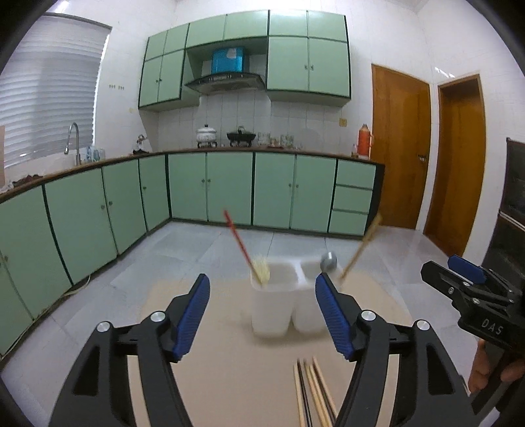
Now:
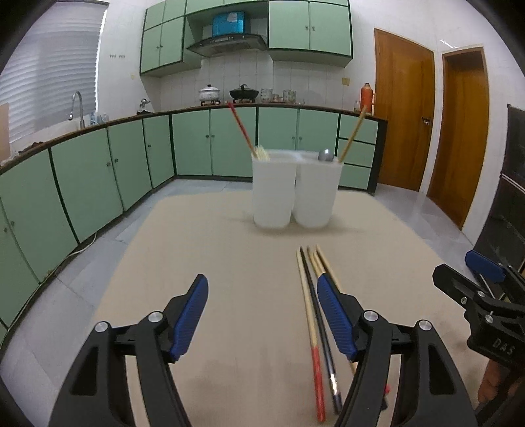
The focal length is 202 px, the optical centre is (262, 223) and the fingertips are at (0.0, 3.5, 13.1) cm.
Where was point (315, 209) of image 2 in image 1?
[313, 312]
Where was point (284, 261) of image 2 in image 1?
[281, 375]
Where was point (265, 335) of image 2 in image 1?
out of view
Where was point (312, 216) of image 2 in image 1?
[310, 320]
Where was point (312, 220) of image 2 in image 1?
[310, 324]
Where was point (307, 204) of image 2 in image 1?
[306, 307]
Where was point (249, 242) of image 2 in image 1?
[247, 352]
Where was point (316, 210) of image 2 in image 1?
[314, 314]
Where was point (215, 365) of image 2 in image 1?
out of view
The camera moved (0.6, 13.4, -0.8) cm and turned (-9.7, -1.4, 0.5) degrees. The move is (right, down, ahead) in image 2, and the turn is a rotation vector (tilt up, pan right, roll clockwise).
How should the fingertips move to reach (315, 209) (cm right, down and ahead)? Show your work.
Match in image 1: (313, 312)
Lens distortion: too large to triangulate
Depth ≈ 34.4 cm
Right of the camera ≈ 9.2 cm
Down from the camera ≈ -2.6 cm
From the fingertips = (right, down, depth) - fingertips = (9.2, -2.6, 34.4) - (0.0, 3.5, 13.1) = (9.2, -6.1, 21.3) cm
Between the fingers? no
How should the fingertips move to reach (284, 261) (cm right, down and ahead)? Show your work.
Match in image 1: (281, 375)
Lens distortion: too large to triangulate
Depth ≈ 28.3 cm
Right of the camera = (x - centre x) · depth / focal length = (284 - 262) · 28.3 / 202 = 3.1 cm
Down from the camera = (y - centre y) · depth / focal length = (261 - 223) · 28.3 / 202 = 5.3 cm
From the fingertips = (right, down, depth) - fingertips = (3.1, 5.3, 28.3) - (0.0, 3.5, 13.1) = (3.1, 1.8, 15.2) cm
Between the fingers? no
